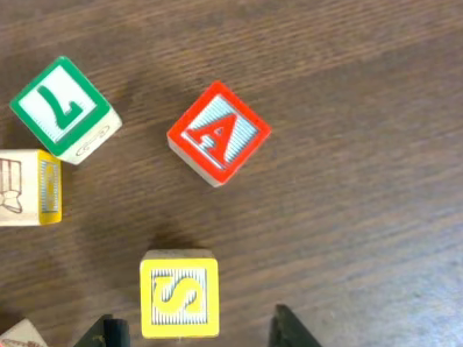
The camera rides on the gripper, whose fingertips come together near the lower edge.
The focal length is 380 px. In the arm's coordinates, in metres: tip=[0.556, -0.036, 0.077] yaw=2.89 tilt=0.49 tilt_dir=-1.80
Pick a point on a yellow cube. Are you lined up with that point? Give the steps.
Yellow cube: at (179, 294)
Where the gripper would land: (183, 290)
Gap right in the picture ≈ -0.002 m
Gap up in the picture ≈ -0.001 m
Picture right, in the arm's axes = (cos(yaw), sin(yaw)) = (cos(2.89), sin(2.89)) = (-0.969, 0.249)
Picture up, in the arm's axes = (-sin(yaw), cos(yaw)) = (-0.249, -0.969)
Move = gap right × picture right + gap up × picture up = -0.002 × (-0.969, 0.249) + (-0.001) × (-0.249, -0.969) = (0.002, 0.000) m
Goal = tip + move = (0.556, -0.036) + (0.002, 0.000) = (0.558, -0.036) m
Distance to move = √(0.002² + 0.000²) = 0.002 m
Lined up (within 0.02 m)? 0.002 < 0.02, so yes
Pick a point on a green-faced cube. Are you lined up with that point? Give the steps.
Green-faced cube: at (61, 106)
Where the gripper would land: (183, 290)
Gap right in the picture ≈ -0.048 m
Gap up in the picture ≈ 0.071 m
Picture right, in the arm's axes = (cos(yaw), sin(yaw)) = (cos(2.89), sin(2.89)) = (-0.969, 0.249)
Picture up, in the arm's axes = (-sin(yaw), cos(yaw)) = (-0.249, -0.969)
Move = gap right × picture right + gap up × picture up = -0.048 × (-0.969, 0.249) + 0.071 × (-0.249, -0.969) = (0.029, -0.081) m
Goal = tip + move = (0.556, -0.036) + (0.029, -0.081) = (0.585, -0.117) m
Distance to move = √(0.029² + (-0.081)²) = 0.086 m
Lined up (within 0.02 m)? 0.086 ≥ 0.02, so no
